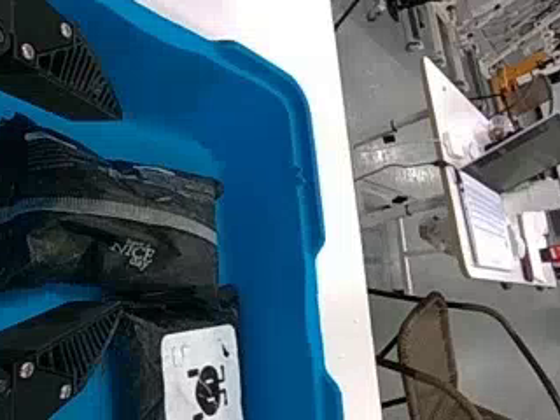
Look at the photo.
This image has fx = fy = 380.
So how far away from us is the spot at pixel 398,377 in this picture?
Approx. 201.8 cm

What's the as-the-crow-flies distance from the black packet seen at 112,228 to the spot at pixel 237,382?
Approx. 11.8 cm

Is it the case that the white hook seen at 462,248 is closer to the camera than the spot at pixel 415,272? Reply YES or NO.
I can't spot any white hook.

Find the distance between the labelled packet seen at 202,371 and the camera.
Approx. 20.6 cm

